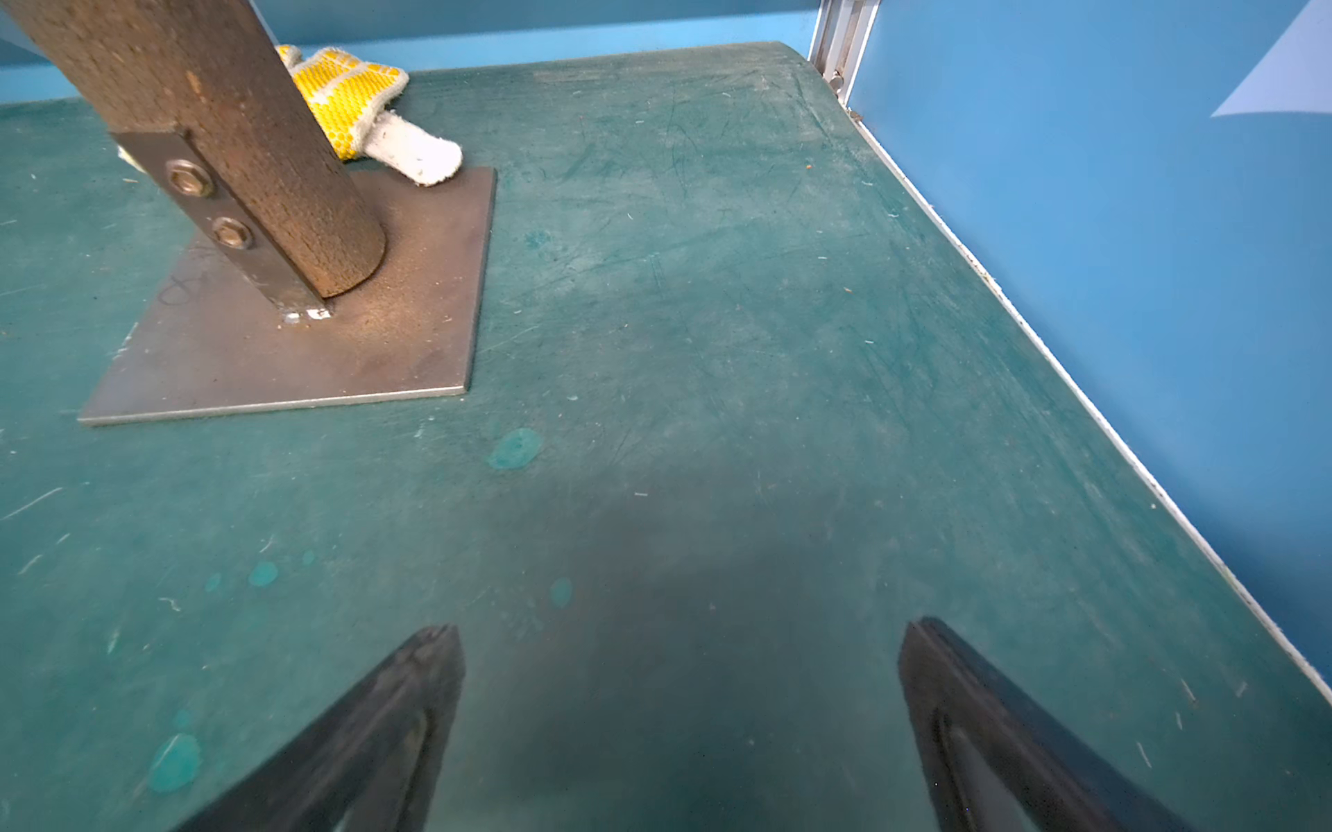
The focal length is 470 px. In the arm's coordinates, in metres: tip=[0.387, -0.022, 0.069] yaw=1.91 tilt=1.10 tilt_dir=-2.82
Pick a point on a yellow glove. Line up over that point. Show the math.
Yellow glove: at (349, 88)
Going straight down, the gripper lands at: (660, 697)
Gap right in the image ≈ -0.198 m
Gap up in the image ≈ 0.295 m
Image right, in the arm's axes = (cos(yaw), sin(yaw)) = (cos(1.91), sin(1.91)) = (-0.333, 0.943)
Image up, in the arm's axes = (-sin(yaw), cos(yaw)) = (-0.943, -0.333)
Move = gap right * image right + gap up * image up = -0.198 * (-0.333, 0.943) + 0.295 * (-0.943, -0.333) = (-0.212, -0.285) m
New position = tip + move = (0.387, -0.022) + (-0.212, -0.285) = (0.175, -0.307) m
Distance to move = sqrt((-0.212)^2 + (-0.285)^2) = 0.355 m
Lined up before the move (within 0.02 m)? 0.355 >= 0.02, so no
